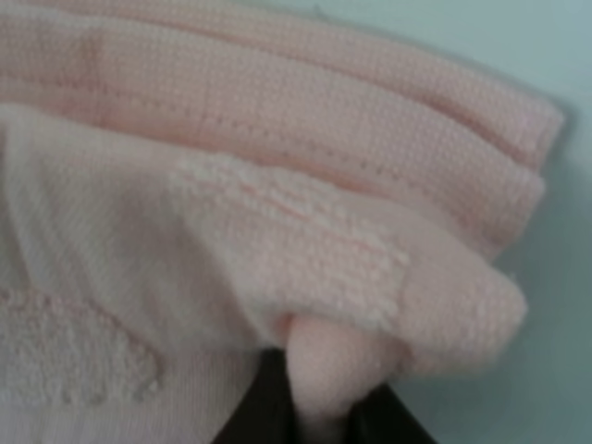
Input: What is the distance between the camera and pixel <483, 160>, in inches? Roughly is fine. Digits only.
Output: 4
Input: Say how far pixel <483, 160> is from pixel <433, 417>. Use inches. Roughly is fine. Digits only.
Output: 2
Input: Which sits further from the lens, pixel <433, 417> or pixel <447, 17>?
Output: pixel <433, 417>
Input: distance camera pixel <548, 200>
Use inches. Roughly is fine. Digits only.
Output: 4
